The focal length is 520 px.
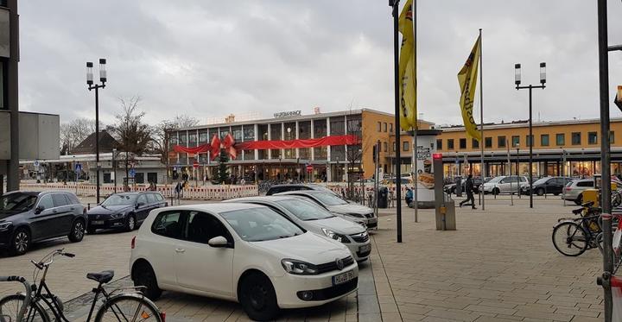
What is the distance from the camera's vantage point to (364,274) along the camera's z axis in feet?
32.3

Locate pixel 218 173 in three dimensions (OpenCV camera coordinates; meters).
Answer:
(-11.19, 1.56, 62.75)

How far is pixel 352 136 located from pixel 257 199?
1333 inches

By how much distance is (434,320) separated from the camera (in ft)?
21.6

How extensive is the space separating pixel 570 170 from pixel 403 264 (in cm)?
5948

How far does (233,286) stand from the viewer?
705 cm

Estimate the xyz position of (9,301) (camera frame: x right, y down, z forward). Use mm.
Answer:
(-3233, 1508, 5578)

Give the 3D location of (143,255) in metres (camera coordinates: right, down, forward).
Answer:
(-2.59, 1.47, 8.07)

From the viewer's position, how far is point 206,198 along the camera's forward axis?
39406 mm

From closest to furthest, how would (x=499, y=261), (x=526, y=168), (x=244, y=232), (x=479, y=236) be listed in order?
(x=244, y=232), (x=499, y=261), (x=479, y=236), (x=526, y=168)

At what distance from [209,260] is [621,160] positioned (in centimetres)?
5898

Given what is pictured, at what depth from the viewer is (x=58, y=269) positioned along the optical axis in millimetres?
11102

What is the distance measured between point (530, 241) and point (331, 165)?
213ft

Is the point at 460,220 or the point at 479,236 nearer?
the point at 479,236

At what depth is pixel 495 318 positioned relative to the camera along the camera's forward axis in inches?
260

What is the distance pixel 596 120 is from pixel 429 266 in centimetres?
6269

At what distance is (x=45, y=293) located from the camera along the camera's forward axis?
216 inches

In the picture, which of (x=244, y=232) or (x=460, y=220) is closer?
(x=244, y=232)

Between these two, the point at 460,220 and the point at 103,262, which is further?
the point at 460,220

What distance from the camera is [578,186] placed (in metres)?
28.7

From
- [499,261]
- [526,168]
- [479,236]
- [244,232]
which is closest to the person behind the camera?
[244,232]

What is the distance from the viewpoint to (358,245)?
10.2m

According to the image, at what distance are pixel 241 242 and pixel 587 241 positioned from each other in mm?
7815
